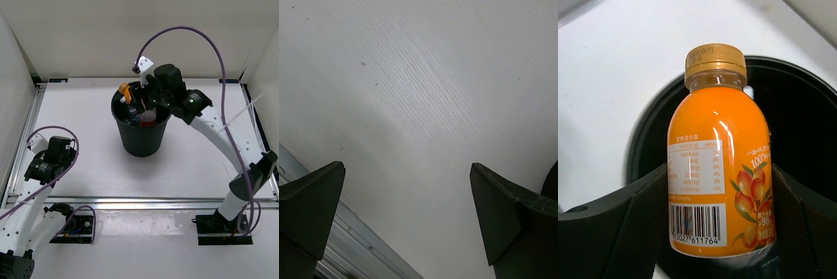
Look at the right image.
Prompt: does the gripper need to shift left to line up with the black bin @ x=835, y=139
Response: no

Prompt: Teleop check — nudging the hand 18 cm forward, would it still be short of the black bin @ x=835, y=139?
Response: no

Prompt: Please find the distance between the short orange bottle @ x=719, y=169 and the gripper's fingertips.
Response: It's 3.9 cm.

